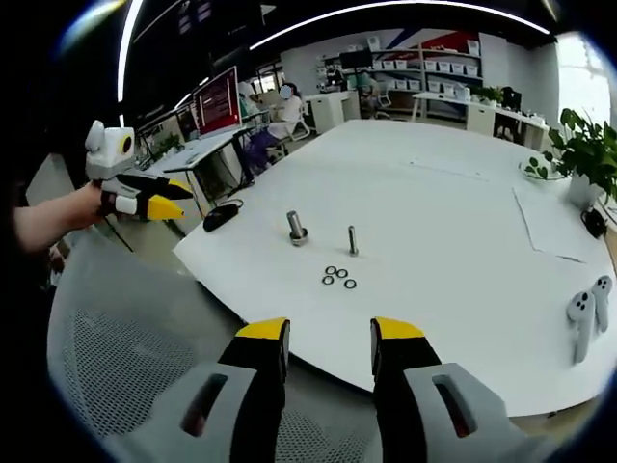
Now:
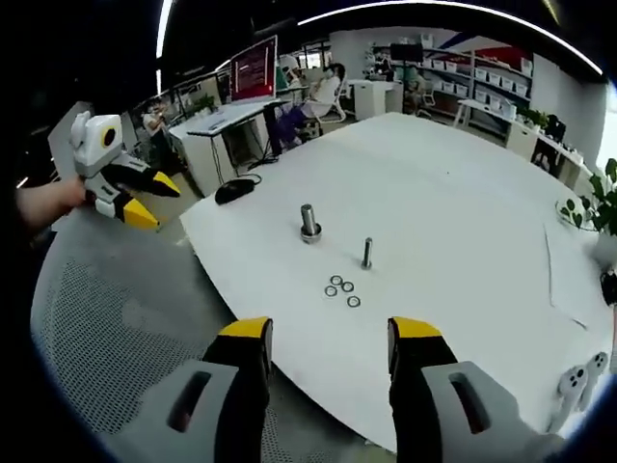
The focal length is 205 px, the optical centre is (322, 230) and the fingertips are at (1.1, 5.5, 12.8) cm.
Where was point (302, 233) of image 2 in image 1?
[291, 239]
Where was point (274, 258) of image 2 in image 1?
[270, 265]
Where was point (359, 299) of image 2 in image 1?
[354, 281]
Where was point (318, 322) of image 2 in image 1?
[323, 308]
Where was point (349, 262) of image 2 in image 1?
[338, 253]
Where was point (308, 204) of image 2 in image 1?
[292, 211]
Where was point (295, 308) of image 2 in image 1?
[299, 301]
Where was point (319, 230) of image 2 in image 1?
[306, 232]
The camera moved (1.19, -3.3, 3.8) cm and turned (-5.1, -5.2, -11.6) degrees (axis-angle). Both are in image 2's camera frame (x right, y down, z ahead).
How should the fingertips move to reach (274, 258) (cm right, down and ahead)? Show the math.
Match in image 1: (270, 265)
Lens distortion: small
With the camera's turn undone = (270, 265) rotated by (5.1, 5.2, 11.6) degrees = (286, 237)
Shift in y = 237 - 258 = -21 px
Pixels from centre = 237 - 230 = 7 px
Depth = (focal length * move down - pixels from centre * move ahead) / shift = (205 * (-3.3) - 7 * 3.8) / (-21) = (-676.5 - 26.6) / (-21) = -703.1 / (-21) = 33.5 cm
Right of the camera: about -8.2 cm
Down from the camera: about 4.8 cm
From the fingertips = (right, down, depth) - fingertips = (-8.2, 4.8, 33.5) - (1.1, 5.5, 12.8) = (-9.3, -0.7, 20.7) cm
Between the fingers? no
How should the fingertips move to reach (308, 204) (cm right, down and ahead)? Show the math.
Match in image 1: (292, 211)
Lens distortion: too large to triangulate
Estimated depth: about 32.0 cm
Right of the camera = (x - centre x) * depth / focal length = (308 - 322) * 32.0 / 205 = -2.2 cm
Down from the camera = (y - centre y) * depth / focal length = (204 - 230) * 32.0 / 205 = -4.1 cm
From the fingertips = (right, down, depth) - fingertips = (-2.2, -4.1, 32.0) - (1.1, 5.5, 12.8) = (-3.3, -9.6, 19.2) cm
Between the fingers? no
